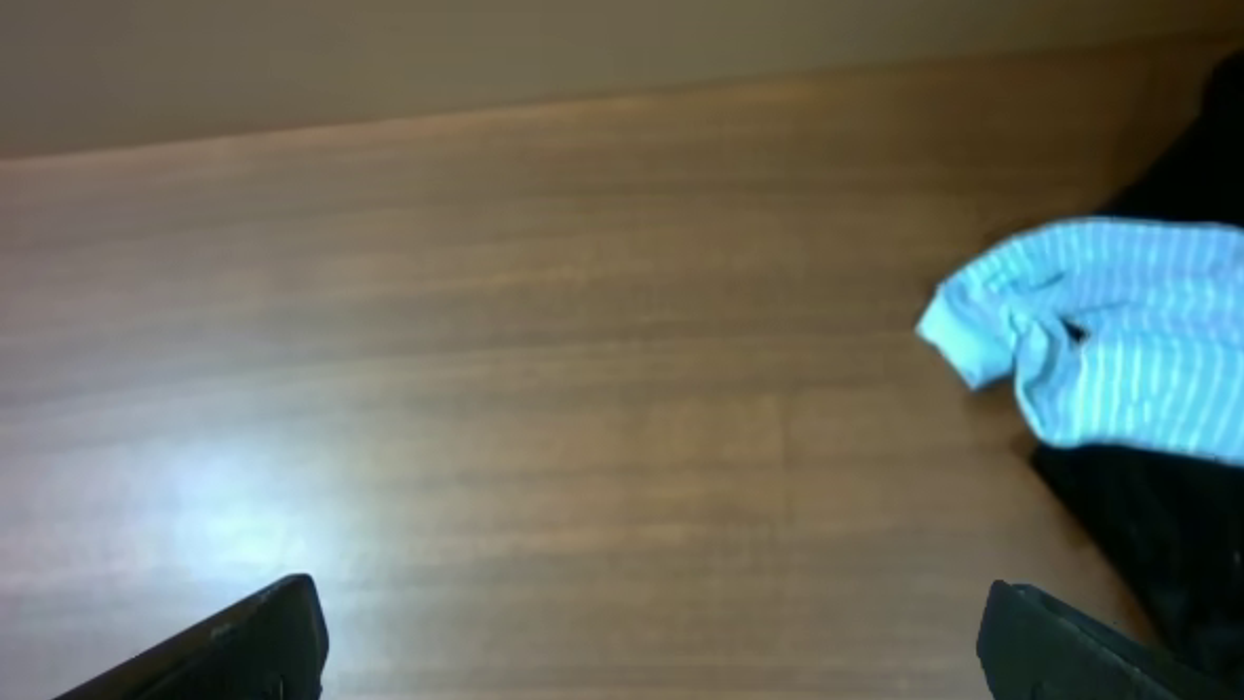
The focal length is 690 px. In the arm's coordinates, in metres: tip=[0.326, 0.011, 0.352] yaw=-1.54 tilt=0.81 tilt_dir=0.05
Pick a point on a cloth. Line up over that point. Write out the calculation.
Cloth: pixel (1202, 374)
Going straight down, the gripper lands at: (683, 633)
Error right in the picture ≈ 0.298 m
Error up in the picture ≈ 0.138 m
Picture right, in the arm's axes = (cos(yaw), sin(yaw)) = (cos(-1.54), sin(-1.54)) = (0.031, -1.000)
Picture up, in the arm's axes = (-sin(yaw), cos(yaw)) = (1.000, 0.031)
Move = error right * picture right + error up * picture up = 0.298 * (0.031, -1.000) + 0.138 * (1.000, 0.031) = (0.147, -0.294) m
Goal = tip + move = (0.326, 0.011) + (0.147, -0.294) = (0.473, -0.283) m
Distance to move = sqrt(0.147^2 + (-0.294)^2) = 0.329 m
Already lined up (within 0.02 m)? 0.329 >= 0.02, so no
